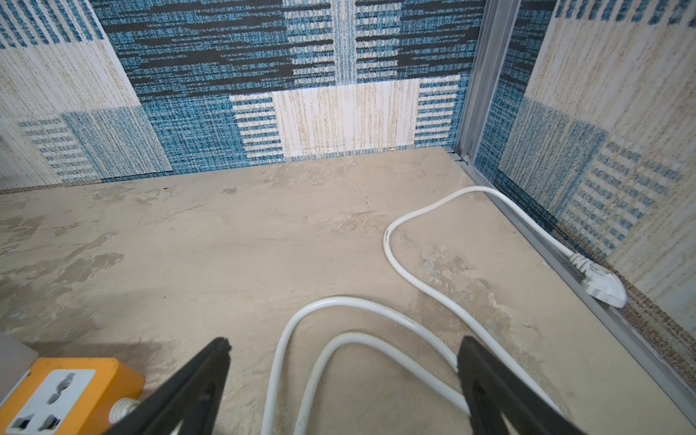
Does the spot at column 466, row 329 or the spot at column 404, row 231 sit farther from the camera?
[A] the spot at column 404, row 231 [B] the spot at column 466, row 329
A
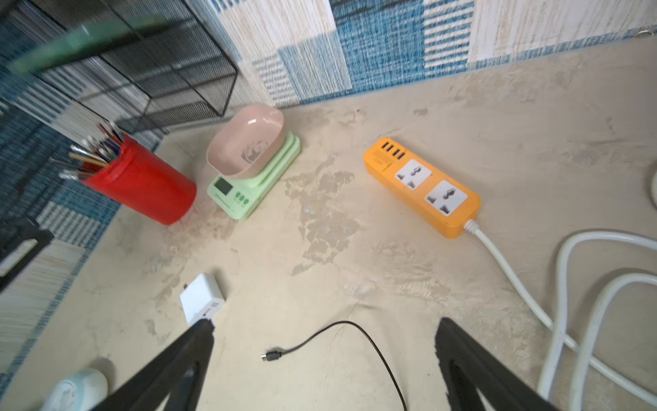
Does the spot at column 347, row 352 or the spot at column 250, row 194 sit farther from the camera?
[A] the spot at column 250, row 194 [B] the spot at column 347, row 352
A
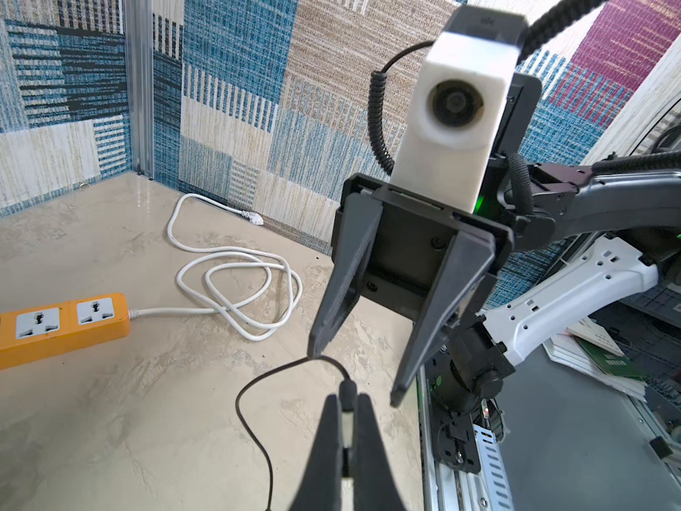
Does the spot at column 427, row 318 or the spot at column 572, row 50 sit farther from the camera?
[A] the spot at column 427, row 318 [B] the spot at column 572, row 50
B
